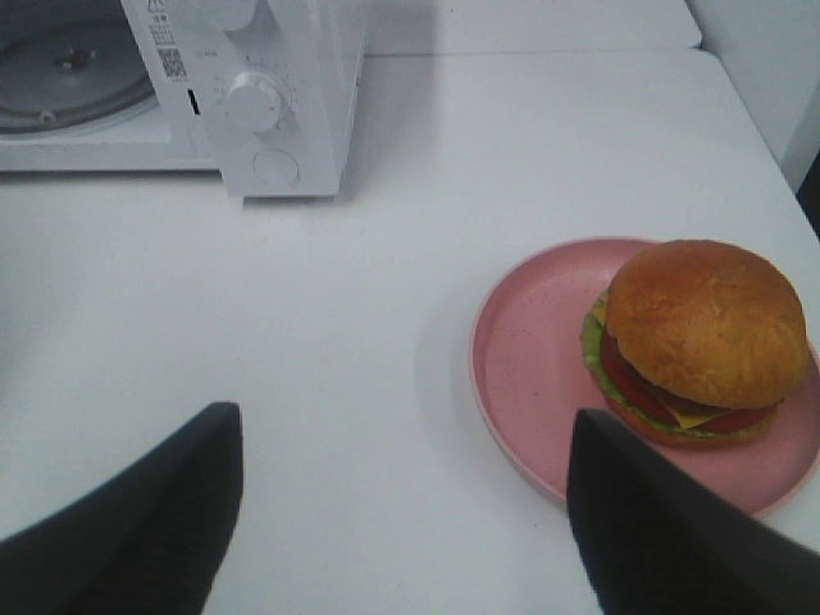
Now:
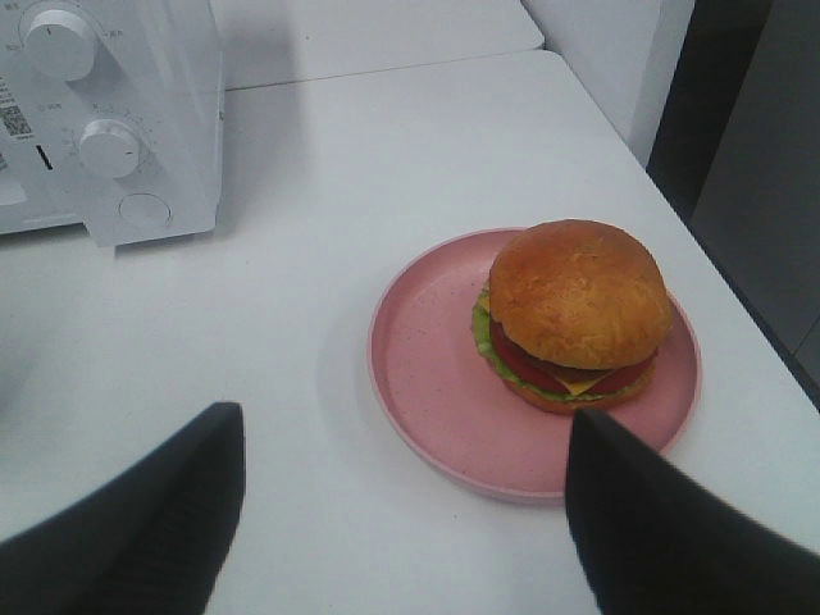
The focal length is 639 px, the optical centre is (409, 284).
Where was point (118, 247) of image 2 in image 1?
[246, 199]
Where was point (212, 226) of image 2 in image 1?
[334, 190]
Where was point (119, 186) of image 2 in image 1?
[256, 139]
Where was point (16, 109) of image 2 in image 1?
[175, 52]
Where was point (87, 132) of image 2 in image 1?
[237, 83]
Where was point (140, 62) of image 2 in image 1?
[296, 21]
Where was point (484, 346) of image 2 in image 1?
[591, 359]
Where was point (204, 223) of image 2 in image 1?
[328, 187]
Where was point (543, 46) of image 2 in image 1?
[700, 46]
